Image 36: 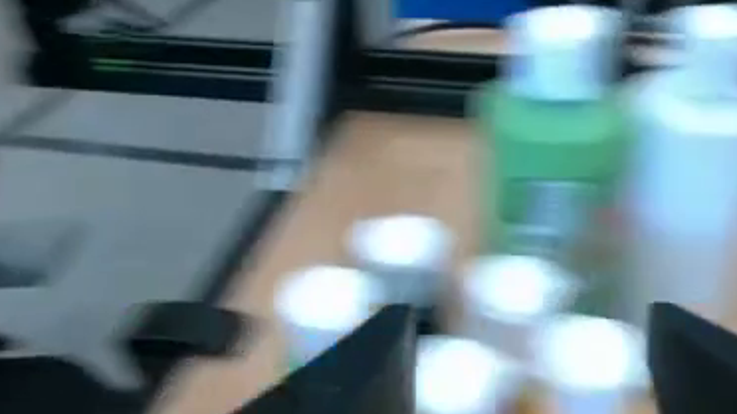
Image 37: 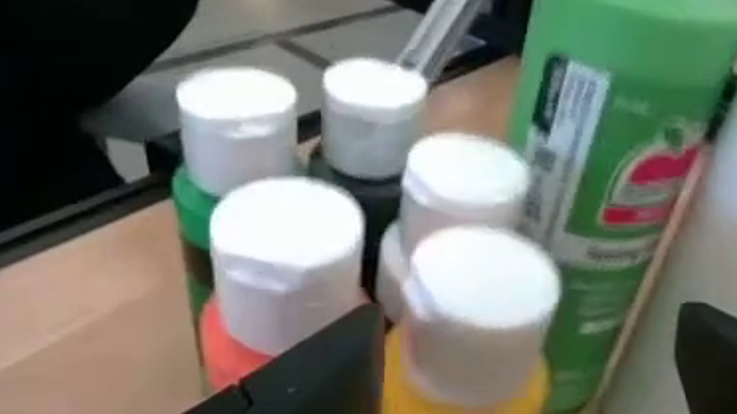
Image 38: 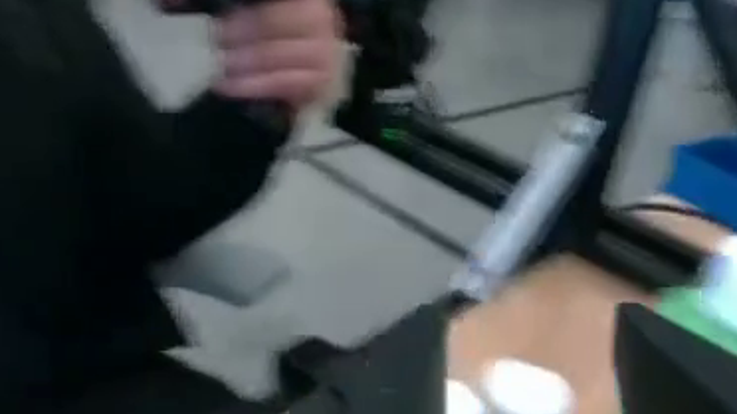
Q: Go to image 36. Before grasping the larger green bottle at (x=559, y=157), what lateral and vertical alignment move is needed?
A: 0.8 inches right and 0.1 inches up should do it.
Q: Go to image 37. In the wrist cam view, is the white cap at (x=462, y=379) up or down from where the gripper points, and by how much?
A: Roughly 0.3 inches down.
